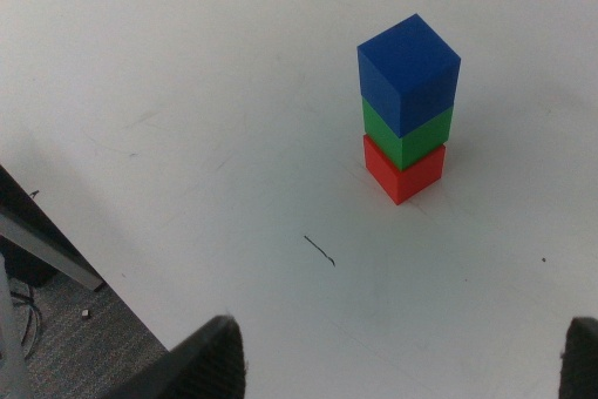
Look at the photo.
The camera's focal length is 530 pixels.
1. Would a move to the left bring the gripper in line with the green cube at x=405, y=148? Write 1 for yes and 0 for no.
0
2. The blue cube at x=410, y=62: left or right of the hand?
right
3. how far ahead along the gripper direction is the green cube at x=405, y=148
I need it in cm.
around 28 centimeters
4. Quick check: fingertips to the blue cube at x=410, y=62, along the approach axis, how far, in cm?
around 26 centimeters
